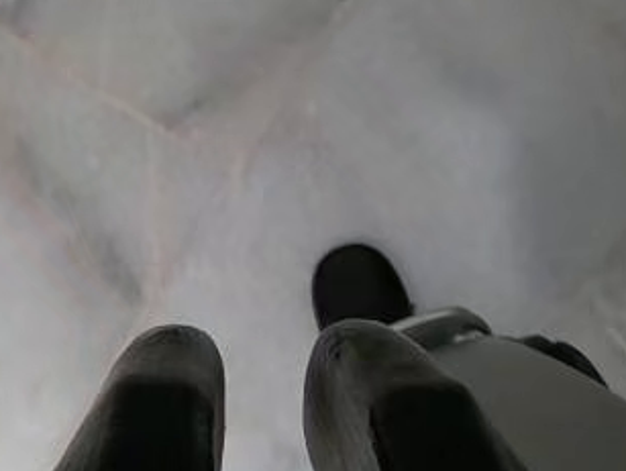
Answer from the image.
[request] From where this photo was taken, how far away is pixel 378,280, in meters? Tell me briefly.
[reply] From the lens, pixel 378,280 is about 0.650 meters away.
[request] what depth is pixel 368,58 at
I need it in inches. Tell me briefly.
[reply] Pixel 368,58 lies at roughly 26.5 inches from the camera.
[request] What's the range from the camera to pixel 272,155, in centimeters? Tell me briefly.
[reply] The range from the camera to pixel 272,155 is 67.4 centimeters.
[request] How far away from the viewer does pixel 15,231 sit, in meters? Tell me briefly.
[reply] Pixel 15,231 is at a depth of 0.679 meters.
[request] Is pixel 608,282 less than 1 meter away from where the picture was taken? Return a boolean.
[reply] true
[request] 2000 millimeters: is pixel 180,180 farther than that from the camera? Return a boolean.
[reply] false
